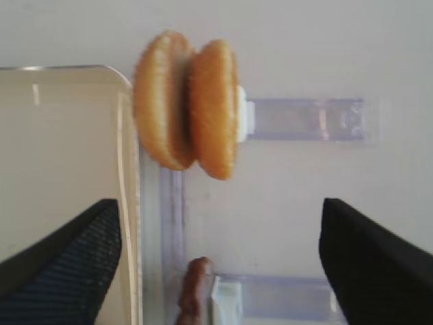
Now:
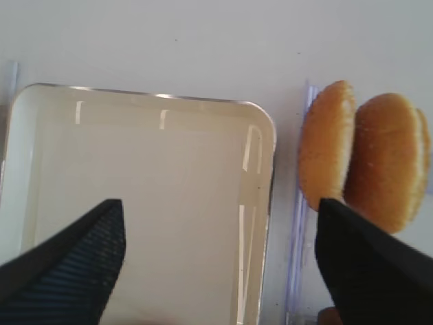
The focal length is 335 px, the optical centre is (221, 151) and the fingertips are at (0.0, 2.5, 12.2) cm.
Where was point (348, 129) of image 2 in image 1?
[160, 79]
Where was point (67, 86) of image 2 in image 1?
out of view
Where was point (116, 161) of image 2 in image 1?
out of view
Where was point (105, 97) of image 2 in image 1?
out of view
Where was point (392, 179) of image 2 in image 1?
[208, 124]
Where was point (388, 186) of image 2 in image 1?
[207, 131]
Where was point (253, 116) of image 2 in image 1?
[116, 80]
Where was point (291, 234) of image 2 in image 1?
[170, 196]
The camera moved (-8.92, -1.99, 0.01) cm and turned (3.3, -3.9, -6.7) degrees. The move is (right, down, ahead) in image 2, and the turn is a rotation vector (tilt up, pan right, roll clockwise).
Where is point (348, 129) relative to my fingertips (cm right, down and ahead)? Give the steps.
In image 1: (160, 79)
Lens distortion: small
With the camera's turn undone = (160, 79) rotated by (-3.3, 3.9, 6.7) degrees = (191, 94)
Parallax in x = 191 - 348 = -157 px
Pixels from centre = 191 - 221 = -30 px
Depth = (focal length · move right - pixels from centre · move ahead) / parallax = (335 · (-8.92) - (-30) · 0.01) / (-157) = (-2988.2 - (-0.3)) / (-157) = -2987.9 / (-157) = 19.0 cm
Right of the camera = (x - centre x) · depth / focal length = (348 - 221) · 19.0 / 335 = 7.2 cm
Down from the camera = (y - centre y) · depth / focal length = (129 - 151) · 19.0 / 335 = -1.2 cm
Offset = (right, down, depth) - fingertips = (7.2, -1.2, 19.0) - (0.0, 2.5, 12.2) = (7.2, -3.7, 6.8) cm
Would the fingertips close on that exact spot? no
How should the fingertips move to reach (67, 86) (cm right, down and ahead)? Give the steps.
In image 1: out of view, so can't triangulate
Depth ≈ 32.2 cm
Right of the camera ≈ -14.6 cm
Down from the camera ≈ -6.2 cm
Offset = (right, down, depth) - fingertips = (-14.6, -6.2, 32.2) - (0.0, 2.5, 12.2) = (-14.6, -8.7, 20.0) cm
Would the fingertips close on that exact spot? no
